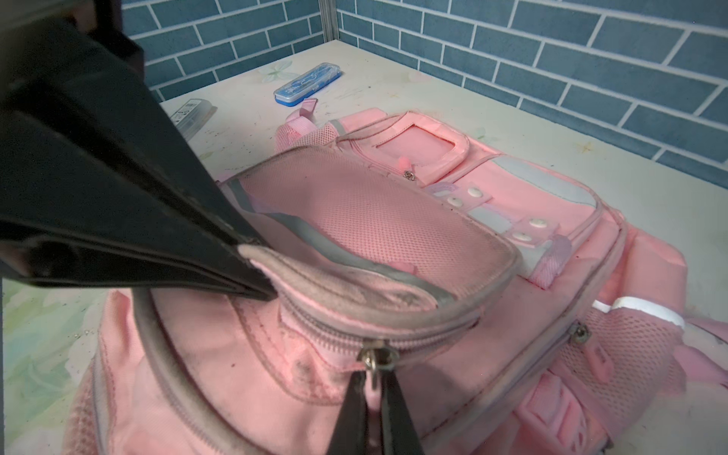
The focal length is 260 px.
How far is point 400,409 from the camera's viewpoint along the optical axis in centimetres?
7.4

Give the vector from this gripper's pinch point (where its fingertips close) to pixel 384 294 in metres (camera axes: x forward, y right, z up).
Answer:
(0.008, 0.007, 0.029)

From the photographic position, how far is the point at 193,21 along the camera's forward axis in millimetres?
542

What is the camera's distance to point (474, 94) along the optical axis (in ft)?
1.627

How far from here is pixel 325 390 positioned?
89 millimetres

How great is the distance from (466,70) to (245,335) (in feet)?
1.995

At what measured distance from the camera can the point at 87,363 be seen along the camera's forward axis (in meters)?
0.230

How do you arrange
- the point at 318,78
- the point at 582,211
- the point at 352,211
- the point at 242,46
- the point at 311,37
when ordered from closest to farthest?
the point at 352,211 → the point at 582,211 → the point at 318,78 → the point at 242,46 → the point at 311,37

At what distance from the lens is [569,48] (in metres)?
0.392

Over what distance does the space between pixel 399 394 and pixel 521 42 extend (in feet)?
1.830

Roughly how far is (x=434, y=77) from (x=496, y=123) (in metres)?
0.192

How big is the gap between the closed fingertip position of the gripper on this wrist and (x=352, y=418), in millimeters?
24

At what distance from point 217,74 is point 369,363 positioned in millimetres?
766

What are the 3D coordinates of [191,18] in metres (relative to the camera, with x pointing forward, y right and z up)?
(0.538, -0.375, 0.432)

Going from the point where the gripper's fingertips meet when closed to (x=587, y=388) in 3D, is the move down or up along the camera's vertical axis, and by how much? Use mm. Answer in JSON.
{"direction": "down", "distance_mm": 37}

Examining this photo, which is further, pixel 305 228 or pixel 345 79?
pixel 345 79

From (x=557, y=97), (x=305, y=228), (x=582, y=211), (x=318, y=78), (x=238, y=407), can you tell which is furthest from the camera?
(x=318, y=78)

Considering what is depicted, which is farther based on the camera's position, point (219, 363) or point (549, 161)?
point (549, 161)

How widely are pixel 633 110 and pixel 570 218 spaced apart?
0.309 metres

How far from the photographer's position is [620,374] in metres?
0.152

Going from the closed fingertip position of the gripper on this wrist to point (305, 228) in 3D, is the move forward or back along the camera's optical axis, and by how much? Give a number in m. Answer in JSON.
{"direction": "forward", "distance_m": 0.046}

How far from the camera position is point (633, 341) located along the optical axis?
15.8cm

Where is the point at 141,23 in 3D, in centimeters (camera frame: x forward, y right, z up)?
(49.5, -44.1, 38.7)

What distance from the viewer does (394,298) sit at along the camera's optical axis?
0.100 metres

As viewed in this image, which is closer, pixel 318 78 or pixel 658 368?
pixel 658 368

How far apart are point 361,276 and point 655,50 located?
0.496m

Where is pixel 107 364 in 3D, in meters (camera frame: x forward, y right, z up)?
(0.149, -0.154, -0.069)
